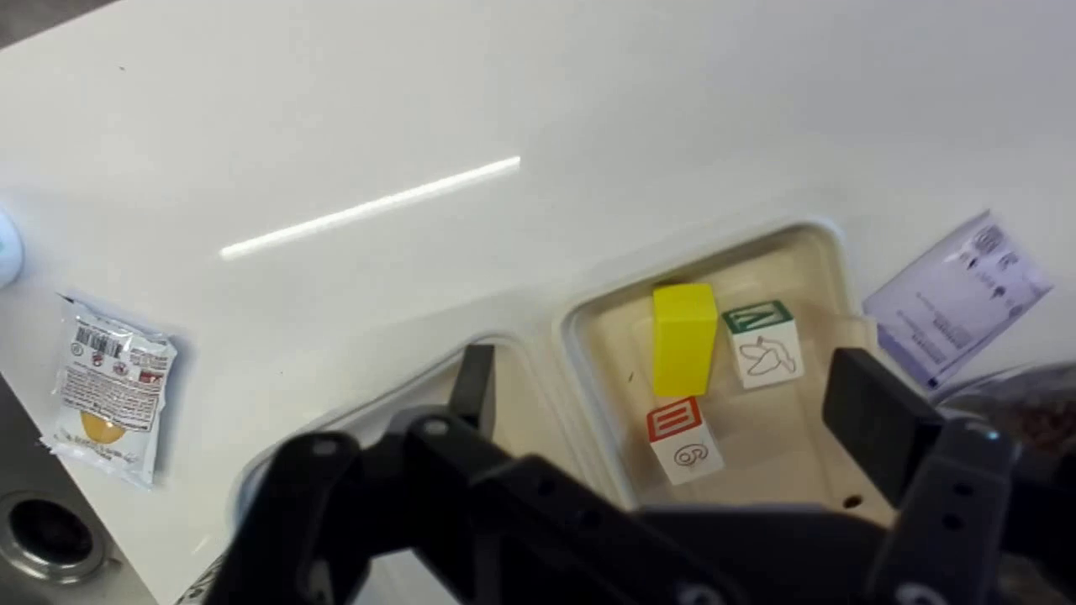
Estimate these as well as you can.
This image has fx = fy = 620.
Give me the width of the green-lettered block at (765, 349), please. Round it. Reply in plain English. About 3 cm, judging by the image.
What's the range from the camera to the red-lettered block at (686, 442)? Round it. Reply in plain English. It's roughly 32 cm from the lens.
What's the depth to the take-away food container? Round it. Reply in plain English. The take-away food container sits about 36 cm away.
